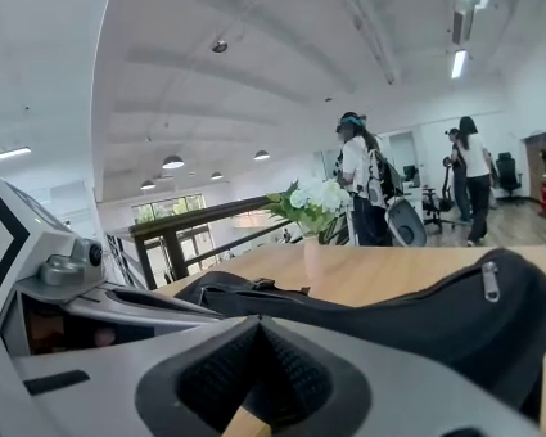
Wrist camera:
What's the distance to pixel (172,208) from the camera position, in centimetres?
Looks like 545.9cm.
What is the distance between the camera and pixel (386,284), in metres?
Depth: 0.434m.
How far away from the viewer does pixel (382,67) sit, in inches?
133.3in or so.
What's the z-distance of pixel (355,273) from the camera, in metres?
Around 0.531m.
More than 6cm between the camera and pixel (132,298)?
Yep
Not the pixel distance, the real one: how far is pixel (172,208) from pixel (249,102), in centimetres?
My estimate is 376.0cm.
